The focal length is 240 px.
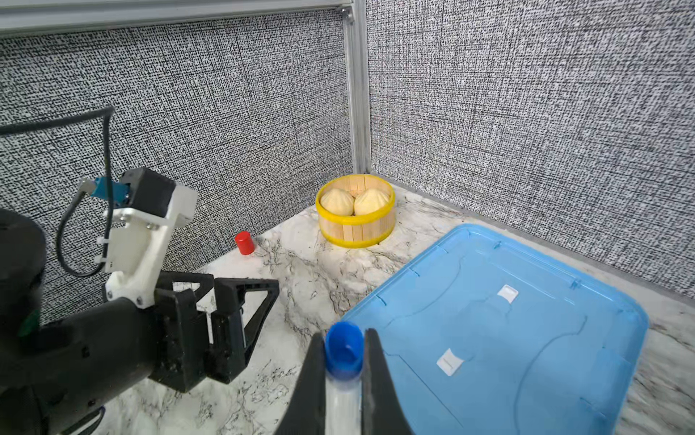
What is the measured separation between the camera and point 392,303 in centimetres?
35.9

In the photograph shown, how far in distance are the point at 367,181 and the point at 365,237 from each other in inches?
6.02

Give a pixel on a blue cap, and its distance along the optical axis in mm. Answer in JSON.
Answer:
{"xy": [344, 349], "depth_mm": 89}

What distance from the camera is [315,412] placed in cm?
6.0

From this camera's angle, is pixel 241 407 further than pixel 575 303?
No

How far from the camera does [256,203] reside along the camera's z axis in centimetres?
58.9

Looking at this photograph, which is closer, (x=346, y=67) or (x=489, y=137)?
(x=489, y=137)

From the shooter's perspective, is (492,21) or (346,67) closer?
(492,21)

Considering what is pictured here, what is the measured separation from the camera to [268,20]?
1.540 feet

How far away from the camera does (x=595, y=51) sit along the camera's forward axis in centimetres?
32.6

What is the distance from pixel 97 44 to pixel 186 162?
0.189 m

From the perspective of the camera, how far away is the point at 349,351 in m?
0.089

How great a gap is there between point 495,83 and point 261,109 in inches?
17.67

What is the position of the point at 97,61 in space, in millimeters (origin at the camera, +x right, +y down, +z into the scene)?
(-344, -197, 349)

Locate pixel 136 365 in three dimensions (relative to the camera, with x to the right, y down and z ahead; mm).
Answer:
(-133, 97, 161)

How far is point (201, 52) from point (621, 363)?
0.698m

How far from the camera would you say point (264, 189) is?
590mm

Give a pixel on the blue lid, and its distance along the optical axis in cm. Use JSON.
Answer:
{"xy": [508, 339], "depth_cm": 30.0}

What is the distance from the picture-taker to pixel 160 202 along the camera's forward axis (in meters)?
0.186
